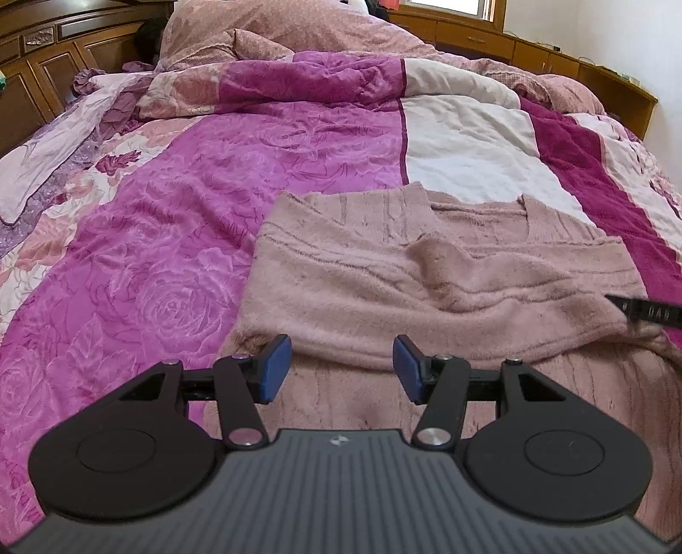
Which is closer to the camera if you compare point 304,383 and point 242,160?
point 304,383
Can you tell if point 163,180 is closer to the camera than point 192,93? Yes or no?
Yes
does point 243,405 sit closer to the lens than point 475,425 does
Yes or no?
Yes
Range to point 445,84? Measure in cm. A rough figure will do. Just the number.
58
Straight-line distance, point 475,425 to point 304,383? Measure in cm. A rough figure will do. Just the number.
11
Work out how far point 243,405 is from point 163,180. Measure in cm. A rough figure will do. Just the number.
41
